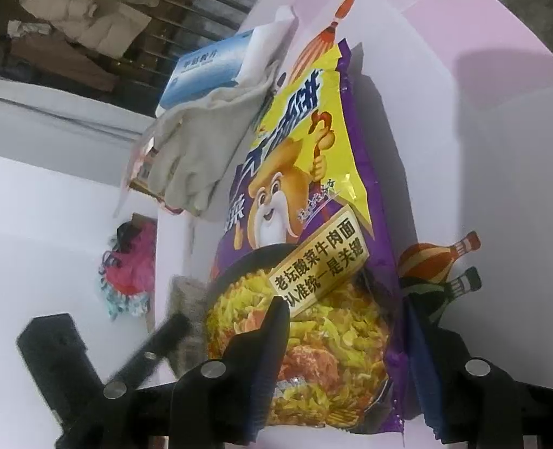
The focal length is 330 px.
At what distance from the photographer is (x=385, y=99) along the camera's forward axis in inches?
6.38

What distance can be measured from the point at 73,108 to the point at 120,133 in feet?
0.863

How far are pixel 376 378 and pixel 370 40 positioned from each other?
19.3 cm

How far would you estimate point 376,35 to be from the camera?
17.8cm

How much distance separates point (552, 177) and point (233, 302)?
0.156m

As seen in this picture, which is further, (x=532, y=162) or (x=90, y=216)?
(x=90, y=216)

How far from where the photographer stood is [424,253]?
0.125 m

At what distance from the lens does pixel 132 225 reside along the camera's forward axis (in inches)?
55.83

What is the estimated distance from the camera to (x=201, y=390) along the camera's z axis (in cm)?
7.3

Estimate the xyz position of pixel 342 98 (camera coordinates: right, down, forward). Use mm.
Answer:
(29, -59, 143)

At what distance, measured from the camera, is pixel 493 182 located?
0.102 m

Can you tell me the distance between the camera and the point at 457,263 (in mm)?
110

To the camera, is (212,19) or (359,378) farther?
(212,19)

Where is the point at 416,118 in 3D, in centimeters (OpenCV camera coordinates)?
(6.5, -5.2, 14.1)

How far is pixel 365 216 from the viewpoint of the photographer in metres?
0.116

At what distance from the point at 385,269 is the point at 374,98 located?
10.7 centimetres

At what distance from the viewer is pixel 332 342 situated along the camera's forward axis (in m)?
0.119

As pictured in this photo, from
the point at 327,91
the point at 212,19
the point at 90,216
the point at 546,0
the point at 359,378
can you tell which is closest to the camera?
the point at 359,378

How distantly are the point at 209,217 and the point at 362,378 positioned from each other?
0.303 meters

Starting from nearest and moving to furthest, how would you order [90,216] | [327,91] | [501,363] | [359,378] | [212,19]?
[501,363], [359,378], [327,91], [90,216], [212,19]

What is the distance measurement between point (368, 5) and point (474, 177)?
0.164m

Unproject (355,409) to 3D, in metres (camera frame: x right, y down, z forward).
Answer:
(0.028, 0.072, 0.111)

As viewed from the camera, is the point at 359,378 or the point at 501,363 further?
the point at 359,378
